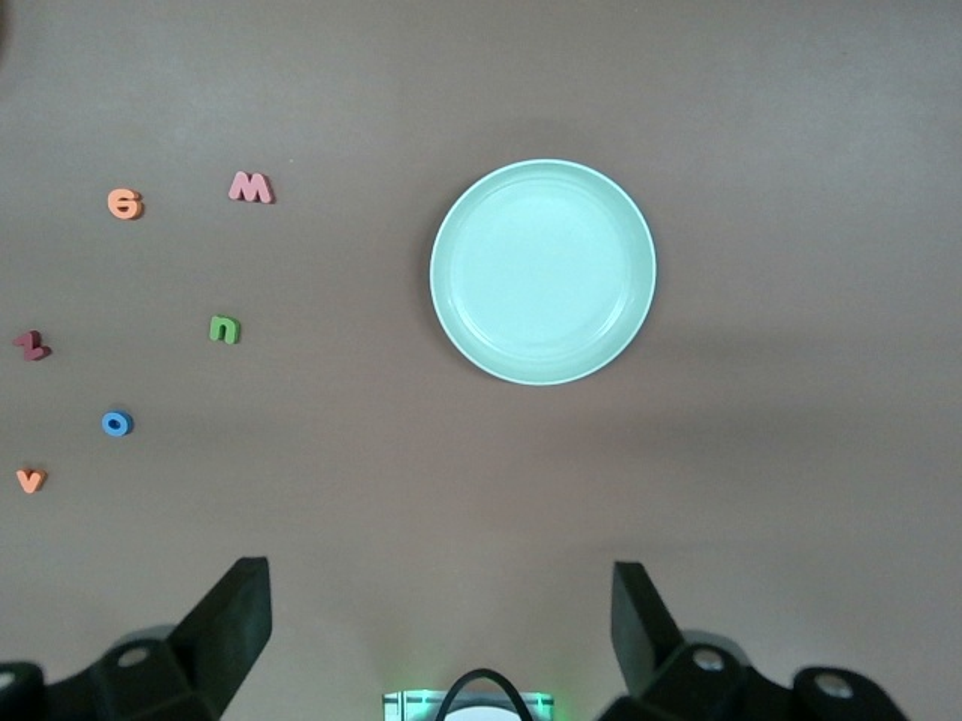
Operator: Does the pale mint-green round plate measure less than 11 inches from side to side? Reply YES or NO.
Robot: YES.
Operator: So how far away from us is the pale mint-green round plate in this picture? Use inches. Reply in plain English.
Robot: In this image, the depth of the pale mint-green round plate is roughly 21 inches.
